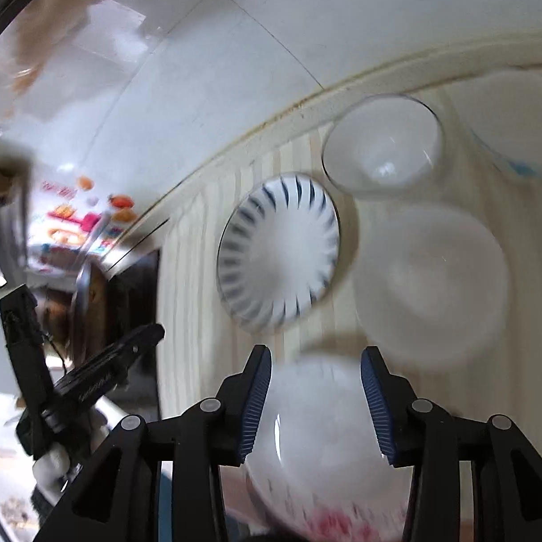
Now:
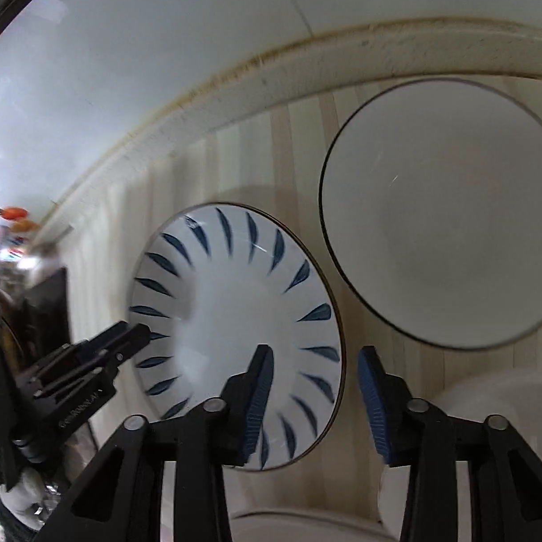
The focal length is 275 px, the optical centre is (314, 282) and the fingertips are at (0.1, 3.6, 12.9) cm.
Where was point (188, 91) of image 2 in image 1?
[261, 123]
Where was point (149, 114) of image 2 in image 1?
[238, 137]
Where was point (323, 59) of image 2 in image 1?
[330, 101]
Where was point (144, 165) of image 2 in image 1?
[233, 170]
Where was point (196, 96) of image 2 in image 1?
[266, 126]
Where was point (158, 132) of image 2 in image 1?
[243, 148]
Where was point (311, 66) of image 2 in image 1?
[325, 105]
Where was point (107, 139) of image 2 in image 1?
[210, 151]
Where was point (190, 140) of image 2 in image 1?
[263, 153]
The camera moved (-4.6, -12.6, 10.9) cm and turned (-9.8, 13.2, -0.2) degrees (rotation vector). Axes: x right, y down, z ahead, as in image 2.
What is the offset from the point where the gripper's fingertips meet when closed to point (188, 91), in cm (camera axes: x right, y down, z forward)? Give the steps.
In image 1: (261, 123)
Lens distortion: large, but it mostly cancels out here
Corrected for the turn = (261, 123) rotated by (9.8, -13.2, 0.2) degrees = (179, 35)
Disparity in y = 35 - 91 = -56 px
Pixels from centre = 35 - 282 = -247 px
Depth = (focal length * move down - pixels from centre * move ahead) / disparity = (275 * (-12.6) - (-247) * 10.9) / (-56) = (-3465 - (-2692.3)) / (-56) = -772.7 / (-56) = 13.8 cm
Right of the camera: about -8.5 cm
Down from the camera: about -12.9 cm
From the fingertips = (right, down, depth) - fingertips = (-8.5, -12.9, 13.8) - (0.1, 3.6, 12.9) = (-8.6, -16.5, 0.9) cm
Between the fingers? no
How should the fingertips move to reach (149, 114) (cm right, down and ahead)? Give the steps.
In image 1: (238, 137)
Lens distortion: too large to triangulate
Depth: about 15.5 cm
Right of the camera: about -12.8 cm
Down from the camera: about -13.0 cm
From the fingertips = (right, down, depth) - fingertips = (-12.8, -13.0, 15.5) - (0.1, 3.6, 12.9) = (-12.9, -16.6, 2.6) cm
Between the fingers? no
